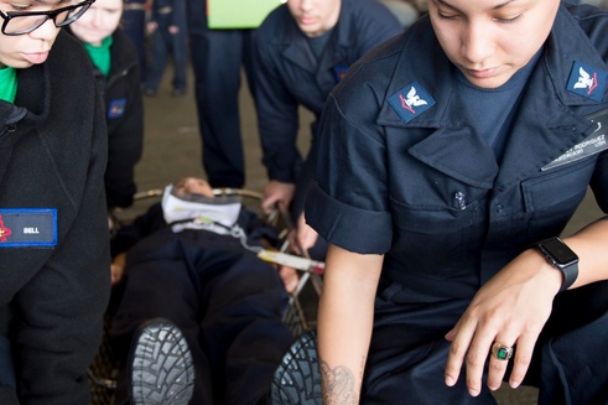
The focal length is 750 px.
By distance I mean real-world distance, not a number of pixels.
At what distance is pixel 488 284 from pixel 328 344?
0.29m

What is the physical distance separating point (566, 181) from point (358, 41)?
1.54m

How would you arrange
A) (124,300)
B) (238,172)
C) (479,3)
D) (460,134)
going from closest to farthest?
(479,3) < (460,134) < (124,300) < (238,172)

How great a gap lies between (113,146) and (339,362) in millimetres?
1727

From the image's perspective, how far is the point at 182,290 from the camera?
202 cm

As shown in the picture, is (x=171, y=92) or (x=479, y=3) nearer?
(x=479, y=3)

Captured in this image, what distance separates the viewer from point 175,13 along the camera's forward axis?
8.70m

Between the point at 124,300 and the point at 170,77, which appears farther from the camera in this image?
the point at 170,77

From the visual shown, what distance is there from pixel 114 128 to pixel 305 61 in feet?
2.47

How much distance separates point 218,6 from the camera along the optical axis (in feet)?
10.9

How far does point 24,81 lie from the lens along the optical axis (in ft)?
4.13

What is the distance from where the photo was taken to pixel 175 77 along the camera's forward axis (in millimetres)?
8233

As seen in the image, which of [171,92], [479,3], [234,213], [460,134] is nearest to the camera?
[479,3]

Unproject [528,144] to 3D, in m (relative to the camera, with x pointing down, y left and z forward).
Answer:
(-0.10, -0.37, 1.30)

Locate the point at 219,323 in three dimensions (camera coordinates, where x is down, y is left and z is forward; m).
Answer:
(0.30, 0.21, 1.88)

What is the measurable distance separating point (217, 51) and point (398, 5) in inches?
285

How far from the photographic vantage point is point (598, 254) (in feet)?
3.92

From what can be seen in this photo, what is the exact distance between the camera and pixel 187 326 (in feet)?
6.10

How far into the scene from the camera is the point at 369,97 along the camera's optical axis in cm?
129

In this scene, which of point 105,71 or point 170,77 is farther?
point 170,77

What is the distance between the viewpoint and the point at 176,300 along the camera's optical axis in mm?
1936

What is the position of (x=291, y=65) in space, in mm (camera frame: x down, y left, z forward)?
(-516, 49, 2814)

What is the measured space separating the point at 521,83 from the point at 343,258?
42 centimetres
